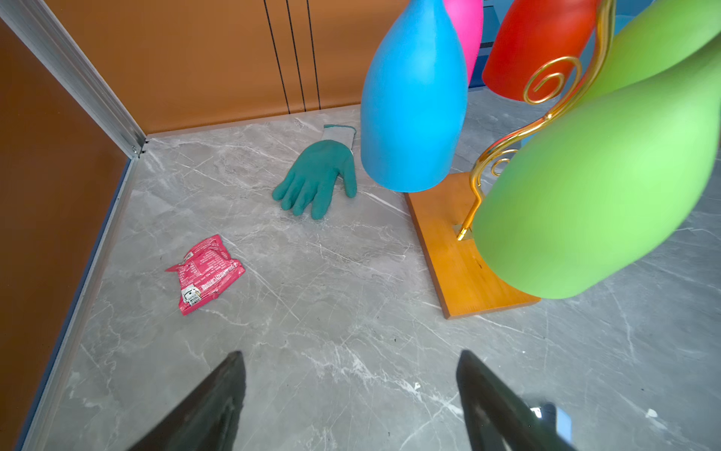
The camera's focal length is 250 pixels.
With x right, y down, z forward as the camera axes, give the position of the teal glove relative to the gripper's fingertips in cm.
(-4.9, -15.2, 35.8)

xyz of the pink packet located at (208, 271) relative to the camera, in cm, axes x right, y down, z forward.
(-19.7, 6.5, 34.9)

